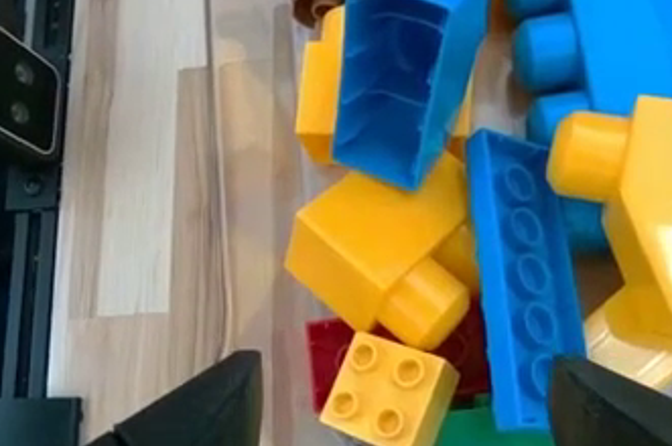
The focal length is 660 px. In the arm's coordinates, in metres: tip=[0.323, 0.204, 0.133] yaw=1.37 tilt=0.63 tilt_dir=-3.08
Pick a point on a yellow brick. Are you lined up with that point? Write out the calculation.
Yellow brick: at (396, 384)
Going straight down, the gripper lands at: (438, 404)
Error right in the picture ≈ -0.013 m
Error up in the picture ≈ 0.007 m
Picture right, in the arm's axes = (cos(yaw), sin(yaw)) = (cos(1.37), sin(1.37)) = (0.199, 0.980)
Picture up, in the arm's axes = (-sin(yaw), cos(yaw)) = (-0.980, 0.199)
Move = error right × picture right + error up × picture up = -0.013 × (0.199, 0.980) + 0.007 × (-0.980, 0.199) = (-0.009, -0.011) m
Target = tip + move = (0.323, 0.204) + (-0.009, -0.011) = (0.314, 0.193) m
Distance to move = √((-0.009)² + (-0.011)²) = 0.014 m
Lined up (within 0.02 m)? 0.014 < 0.02, so yes
